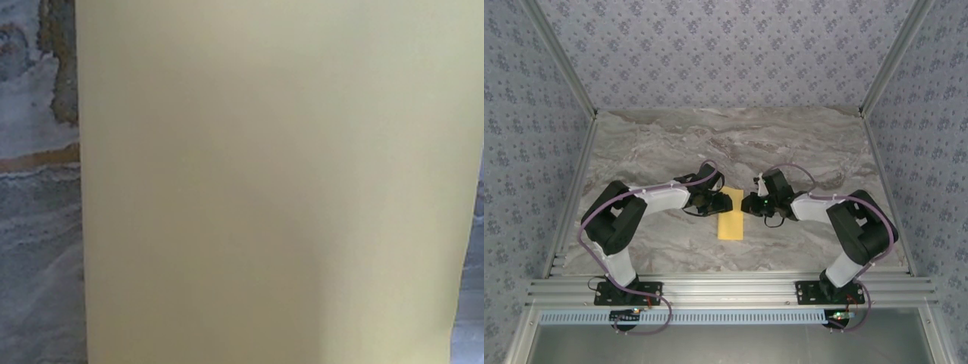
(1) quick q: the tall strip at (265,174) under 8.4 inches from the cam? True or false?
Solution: true
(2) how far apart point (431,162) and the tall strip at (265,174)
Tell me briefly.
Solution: Just about 1.6 inches.
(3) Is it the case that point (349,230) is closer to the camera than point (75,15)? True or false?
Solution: false
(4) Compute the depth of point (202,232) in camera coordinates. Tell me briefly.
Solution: It's about 3.3 inches away.
